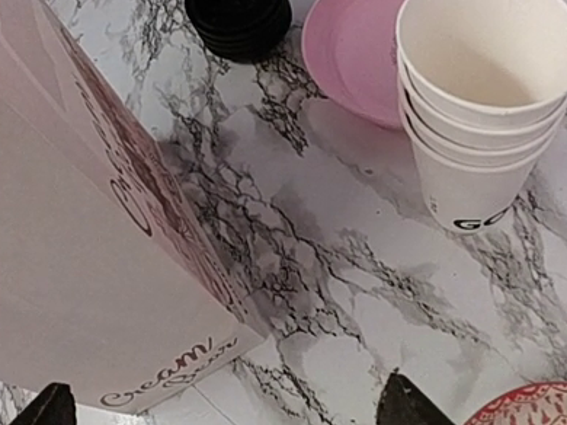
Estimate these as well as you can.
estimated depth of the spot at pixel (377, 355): 311 millimetres
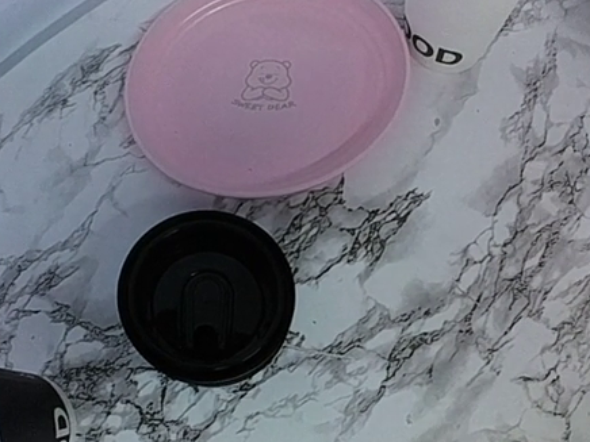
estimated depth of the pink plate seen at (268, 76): 321 millimetres
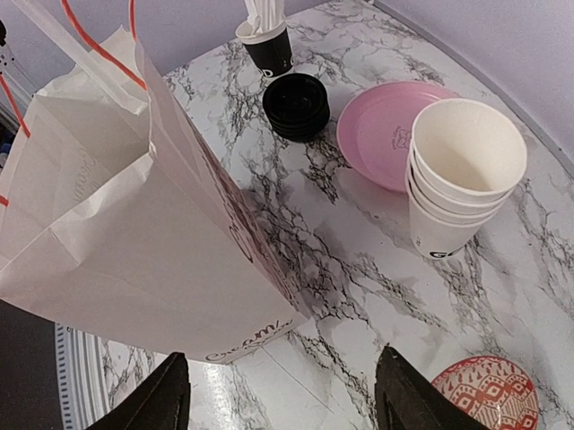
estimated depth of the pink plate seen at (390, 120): 407 millimetres
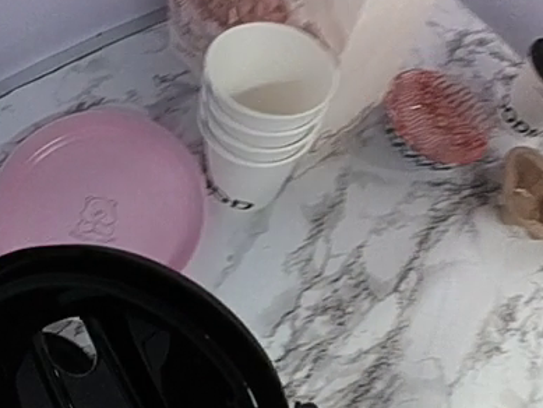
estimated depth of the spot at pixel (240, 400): 93 millimetres
